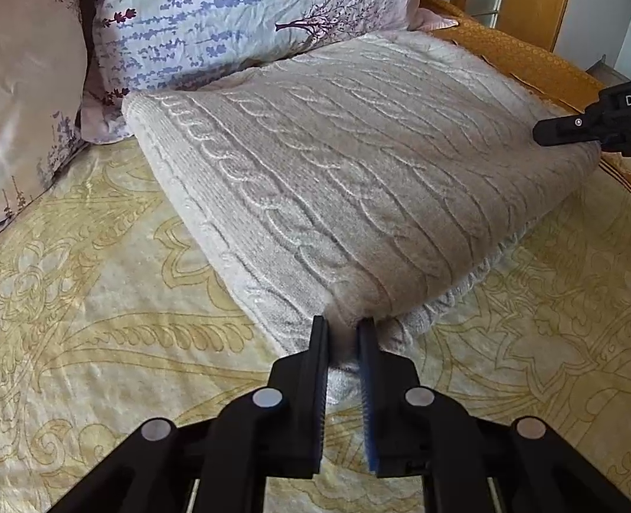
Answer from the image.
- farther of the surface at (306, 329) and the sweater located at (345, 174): the sweater located at (345, 174)
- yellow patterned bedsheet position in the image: (51, 326)
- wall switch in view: false
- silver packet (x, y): not found
